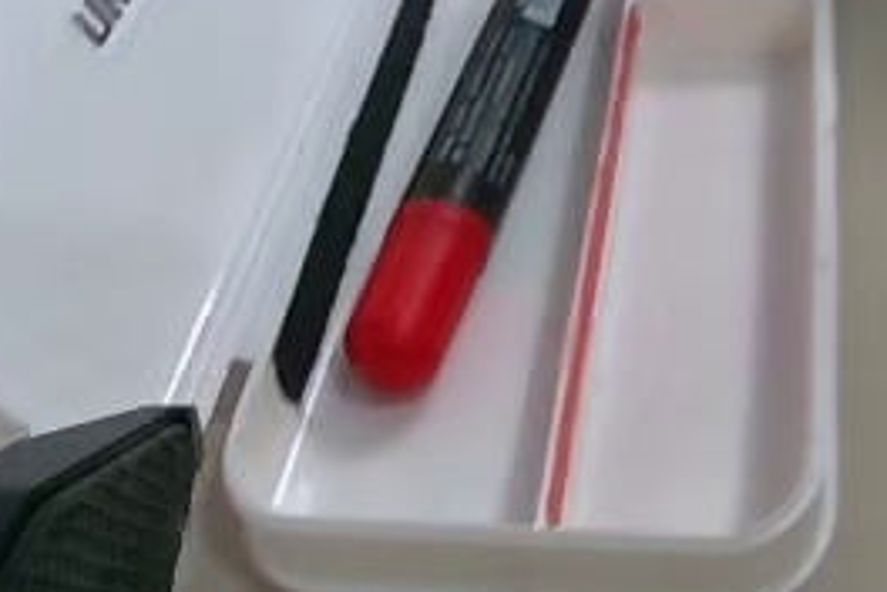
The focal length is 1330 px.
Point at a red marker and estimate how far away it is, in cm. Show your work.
Pixel: (438, 243)
Opposite edges: (431, 139), (520, 178)
Size in pixels = √((520 − 431)² + (178 − 139)²) = 97 px
Real size ≈ 1.7 cm
Distance from the camera = focal length × real size ÷ size in pixels = 1330 × 1.7 ÷ 97 = 23.3 cm
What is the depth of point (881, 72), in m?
0.247
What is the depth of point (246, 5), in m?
0.228
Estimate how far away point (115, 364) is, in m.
0.181
